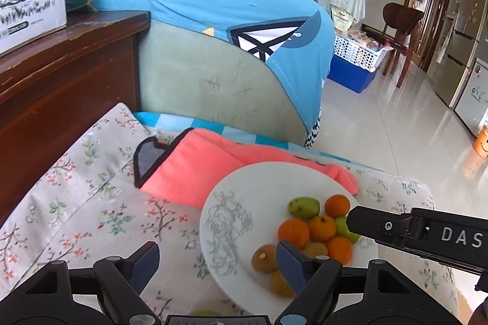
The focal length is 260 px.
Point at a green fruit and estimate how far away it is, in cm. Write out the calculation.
Location: (301, 207)
Edges: (287, 208), (320, 208)
Size in the image = 320 - 287 = 33 px
Physical size ≈ 3.6 cm
Distance from the camera = focal length * physical size / size in the image = 260 * 3.6 / 33 = 28.4 cm
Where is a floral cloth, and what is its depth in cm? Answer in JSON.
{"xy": [84, 212], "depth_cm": 27.5}
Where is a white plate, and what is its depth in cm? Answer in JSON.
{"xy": [246, 207], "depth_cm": 28.6}
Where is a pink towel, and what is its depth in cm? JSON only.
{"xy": [203, 158], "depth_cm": 31.5}
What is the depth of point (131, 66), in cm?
38.6
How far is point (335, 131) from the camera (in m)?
1.10
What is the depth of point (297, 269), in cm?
10.5
